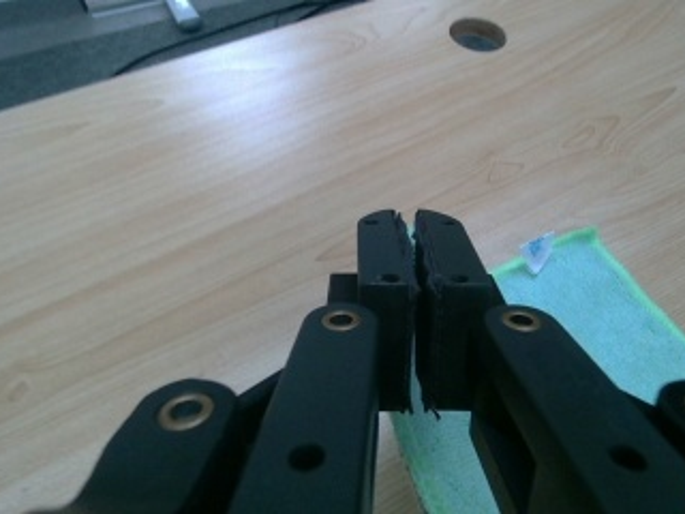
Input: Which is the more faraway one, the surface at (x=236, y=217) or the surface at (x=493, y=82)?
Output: The farther one is the surface at (x=493, y=82).
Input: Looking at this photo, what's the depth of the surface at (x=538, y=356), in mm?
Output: Roughly 65 mm from the viewpoint.
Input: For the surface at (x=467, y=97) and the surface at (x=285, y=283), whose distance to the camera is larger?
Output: The surface at (x=467, y=97) is more distant.
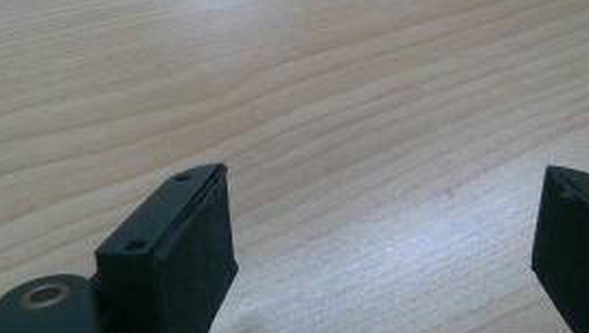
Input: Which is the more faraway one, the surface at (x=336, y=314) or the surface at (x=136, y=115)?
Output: The farther one is the surface at (x=136, y=115).
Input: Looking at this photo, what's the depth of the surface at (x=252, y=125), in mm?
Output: Roughly 171 mm from the viewpoint.
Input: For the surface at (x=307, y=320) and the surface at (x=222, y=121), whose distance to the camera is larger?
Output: The surface at (x=222, y=121) is more distant.
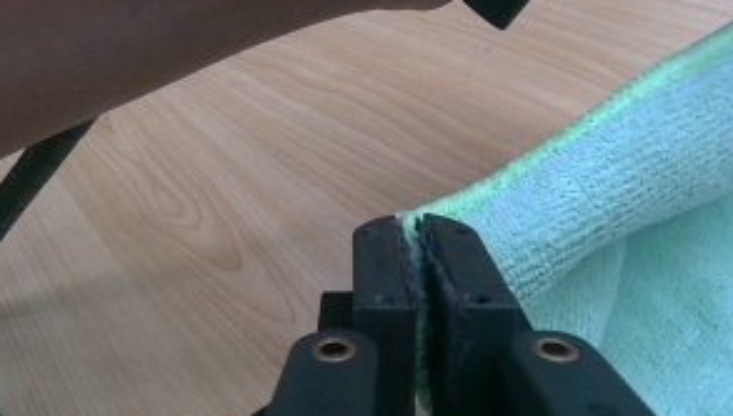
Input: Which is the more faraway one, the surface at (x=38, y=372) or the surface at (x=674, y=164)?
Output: The farther one is the surface at (x=38, y=372).
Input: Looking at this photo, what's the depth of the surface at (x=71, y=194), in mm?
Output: Roughly 284 mm from the viewpoint.
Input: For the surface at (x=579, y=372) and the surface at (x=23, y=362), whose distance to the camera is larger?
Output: The surface at (x=23, y=362) is more distant.
